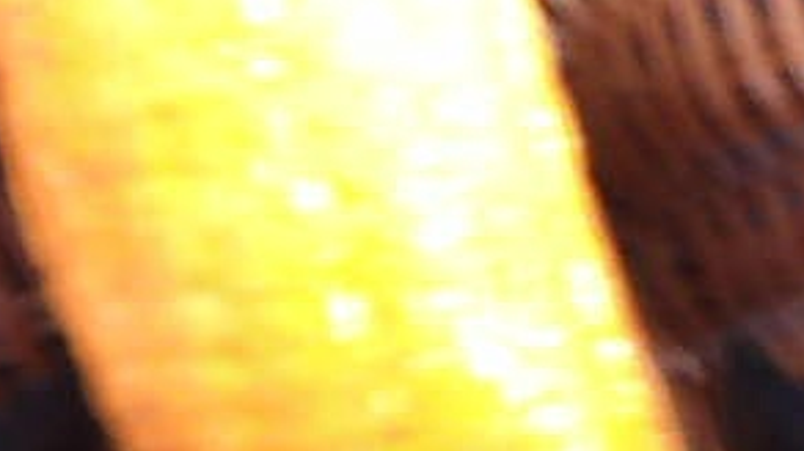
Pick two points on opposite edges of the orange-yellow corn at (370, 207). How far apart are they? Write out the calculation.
Actual size ≈ 4.5 cm
Opposite edges: (50, 304), (582, 143)
Size in the image = √((582 − 50)² + (304 − 143)²) = 556 px
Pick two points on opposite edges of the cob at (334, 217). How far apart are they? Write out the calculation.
Actual size ≈ 4.5 cm
Opposite edges: (49, 303), (582, 143)
Size in the image = √((582 − 49)² + (303 − 143)²) = 556 px
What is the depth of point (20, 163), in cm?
9.9
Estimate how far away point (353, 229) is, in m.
0.090
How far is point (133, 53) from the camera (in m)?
0.090
